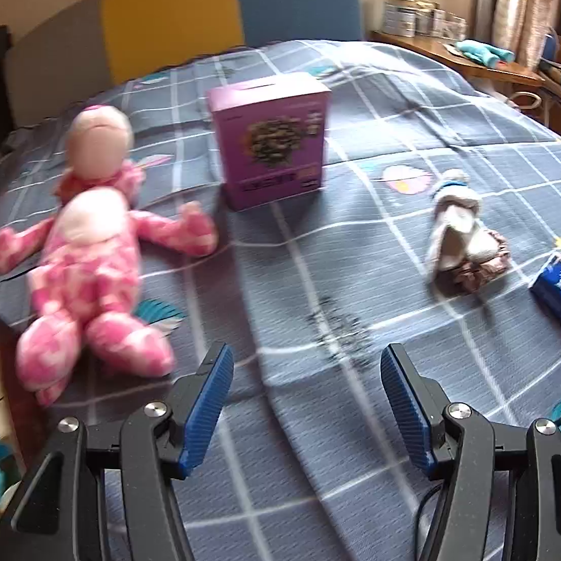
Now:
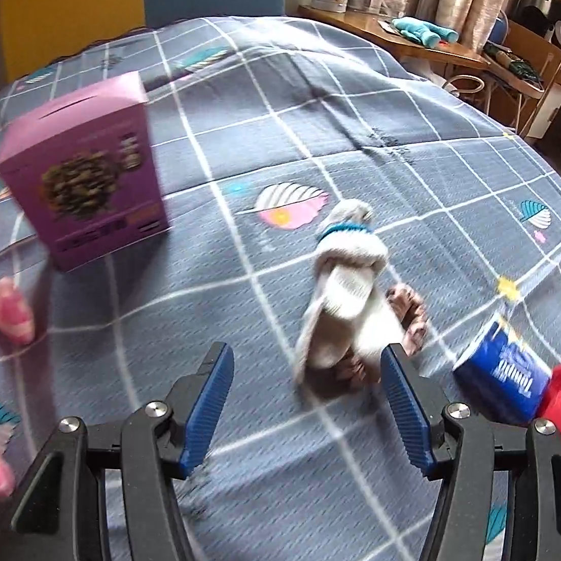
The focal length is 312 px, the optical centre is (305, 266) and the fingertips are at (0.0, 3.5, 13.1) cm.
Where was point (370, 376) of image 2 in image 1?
[477, 279]
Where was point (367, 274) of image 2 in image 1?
[470, 213]
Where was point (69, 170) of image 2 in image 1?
[271, 126]
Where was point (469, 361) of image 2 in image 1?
[540, 276]
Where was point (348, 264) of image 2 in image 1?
[458, 205]
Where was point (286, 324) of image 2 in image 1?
[416, 249]
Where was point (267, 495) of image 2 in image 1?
[415, 354]
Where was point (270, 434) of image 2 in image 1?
[412, 316]
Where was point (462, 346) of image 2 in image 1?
[534, 275]
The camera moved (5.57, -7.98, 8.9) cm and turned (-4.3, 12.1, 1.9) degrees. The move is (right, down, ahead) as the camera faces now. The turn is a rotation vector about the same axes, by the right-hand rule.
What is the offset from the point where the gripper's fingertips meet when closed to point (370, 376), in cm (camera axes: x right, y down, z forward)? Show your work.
Match in image 1: (477, 279)
Lens distortion: large, but it mostly cancels out here
With the camera's turn undone = (477, 279) rotated by (4.3, -12.1, -1.9) degrees = (399, 251)
Parallax in y = 251 - 376 = -125 px
Pixels from centre = 251 - 266 = -15 px
Depth = (focal length * move down - pixels from centre * move ahead) / parallax = (312 * (-7.98) - (-15) * 8.9) / (-125) = (-2489.76 - (-133.5)) / (-125) = -2356.26 / (-125) = 18.9 cm
Right of the camera ~ 4.2 cm
Down from the camera ~ 7.1 cm
From the fingertips = (right, down, depth) - fingertips = (4.2, 7.1, 18.9) - (0.0, 3.5, 13.1) = (4.2, 3.6, 5.8) cm
If I closed now, would that point be between the fingertips? no
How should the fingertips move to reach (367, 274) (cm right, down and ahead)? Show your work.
Match in image 1: (470, 213)
Lens distortion: too large to triangulate
Estimated depth ~ 18.8 cm
Right of the camera = (x - centre x) * depth / focal length = (367 - 305) * 18.8 / 312 = 3.7 cm
Down from the camera = (y - centre y) * depth / focal length = (274 - 266) * 18.8 / 312 = 0.5 cm
From the fingertips = (right, down, depth) - fingertips = (3.7, 0.5, 18.8) - (0.0, 3.5, 13.1) = (3.7, -3.0, 5.7) cm
If I closed now, would that point be between the fingertips? no
